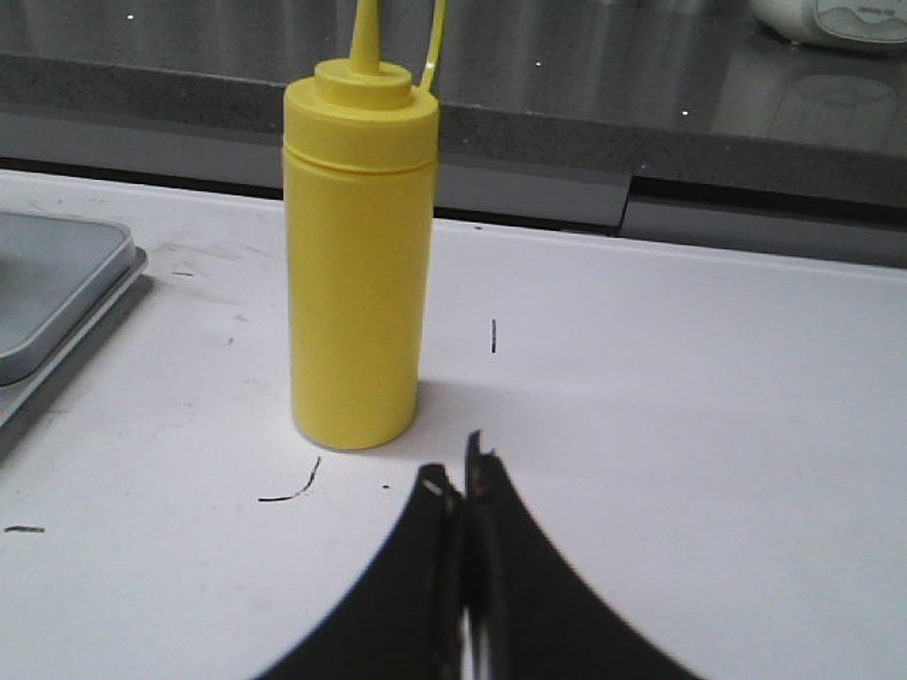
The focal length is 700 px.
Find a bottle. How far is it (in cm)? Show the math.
Location: (356, 262)
Edges: (286, 220), (432, 227)
Size in pixels = sqrt((432 - 286)^2 + (227 - 220)^2) = 146 px
Physical size ≈ 5.9 cm
Depth = focal length * physical size / size in pixels = 700 * 5.9 / 146 = 28.3 cm
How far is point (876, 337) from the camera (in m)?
0.480
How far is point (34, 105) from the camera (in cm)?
54.1
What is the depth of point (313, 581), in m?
0.278
